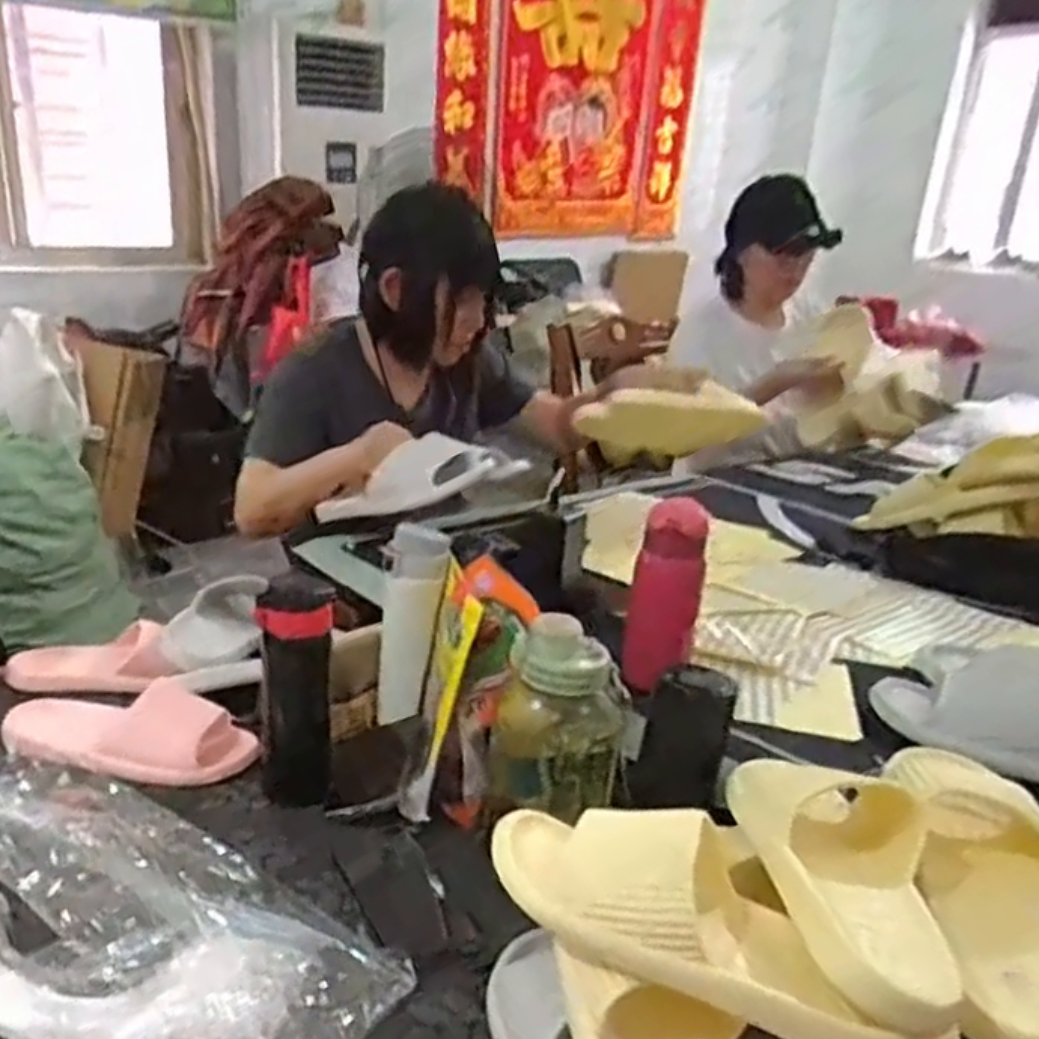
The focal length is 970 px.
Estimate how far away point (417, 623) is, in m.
0.99
